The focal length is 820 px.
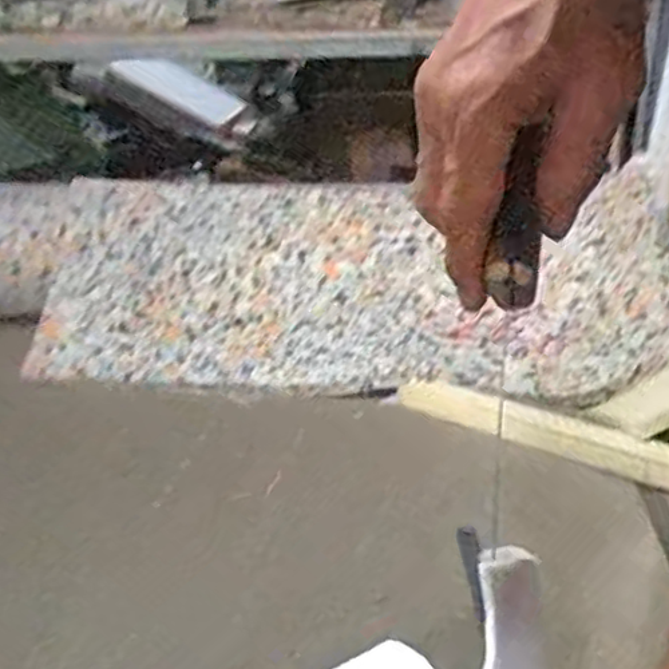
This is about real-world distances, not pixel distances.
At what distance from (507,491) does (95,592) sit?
0.624 metres

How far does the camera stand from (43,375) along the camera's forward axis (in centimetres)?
161.0

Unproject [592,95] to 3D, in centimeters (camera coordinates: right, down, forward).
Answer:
(9.2, -8.6, 29.5)

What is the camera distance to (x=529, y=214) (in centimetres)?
31.2

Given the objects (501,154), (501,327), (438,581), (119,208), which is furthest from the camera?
(119,208)

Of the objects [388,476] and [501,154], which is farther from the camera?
[388,476]

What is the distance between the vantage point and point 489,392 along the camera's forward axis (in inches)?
58.73

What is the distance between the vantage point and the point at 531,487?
127.4cm

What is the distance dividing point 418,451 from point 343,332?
0.365 m

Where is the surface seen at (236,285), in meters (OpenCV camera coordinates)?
(-0.204, -0.101, 1.712)

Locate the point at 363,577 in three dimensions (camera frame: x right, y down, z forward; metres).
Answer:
(0.039, 0.332, 1.108)

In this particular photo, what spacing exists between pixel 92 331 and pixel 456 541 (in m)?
0.887

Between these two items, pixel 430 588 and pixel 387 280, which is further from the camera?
pixel 387 280

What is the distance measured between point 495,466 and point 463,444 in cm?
7.7

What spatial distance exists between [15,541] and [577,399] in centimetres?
93.9

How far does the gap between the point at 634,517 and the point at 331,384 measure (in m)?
0.615

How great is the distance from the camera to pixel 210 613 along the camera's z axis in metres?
1.043

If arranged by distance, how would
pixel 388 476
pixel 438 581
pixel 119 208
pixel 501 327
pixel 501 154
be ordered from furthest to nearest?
pixel 119 208, pixel 501 327, pixel 388 476, pixel 438 581, pixel 501 154

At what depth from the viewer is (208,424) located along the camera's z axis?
4.835 feet

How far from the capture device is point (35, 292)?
5.955 ft

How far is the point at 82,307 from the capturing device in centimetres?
169.9

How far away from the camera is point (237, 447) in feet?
4.596
